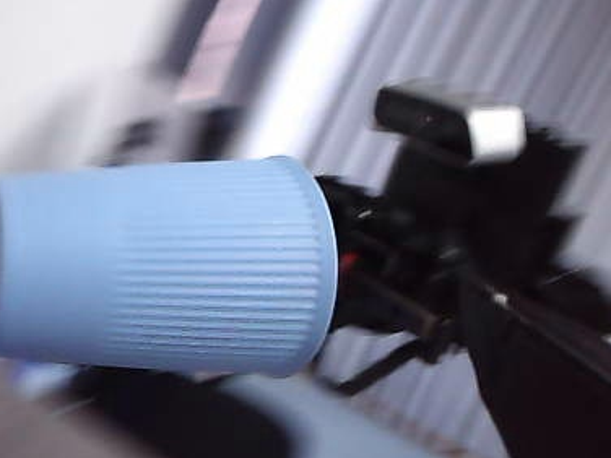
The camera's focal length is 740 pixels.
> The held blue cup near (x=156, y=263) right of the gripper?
No.
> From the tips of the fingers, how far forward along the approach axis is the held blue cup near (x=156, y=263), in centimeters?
9.7 centimeters.
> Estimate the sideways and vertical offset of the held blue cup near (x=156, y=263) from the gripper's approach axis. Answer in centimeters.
2.1 centimeters left, 4.5 centimeters down.
